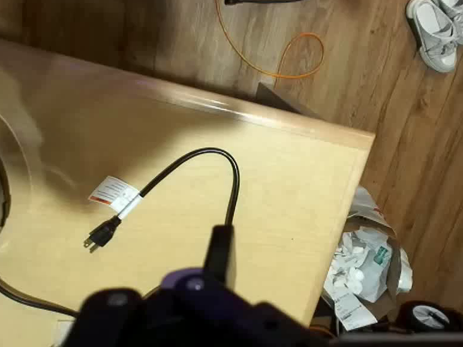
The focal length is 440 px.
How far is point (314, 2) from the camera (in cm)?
131.0
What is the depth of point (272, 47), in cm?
133.5
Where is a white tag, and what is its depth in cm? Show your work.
Pixel: (116, 192)
Edge pixels: (98, 186), (129, 202)
Size in the image = sqrt((129 - 98)^2 + (202 - 186)^2) = 35 px
Real size: about 4.9 cm
Distance = focal length * real size / size in the image = 440 * 4.9 / 35 = 61.6 cm
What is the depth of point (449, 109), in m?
1.513
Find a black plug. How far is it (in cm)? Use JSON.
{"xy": [99, 237], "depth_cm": 64.7}
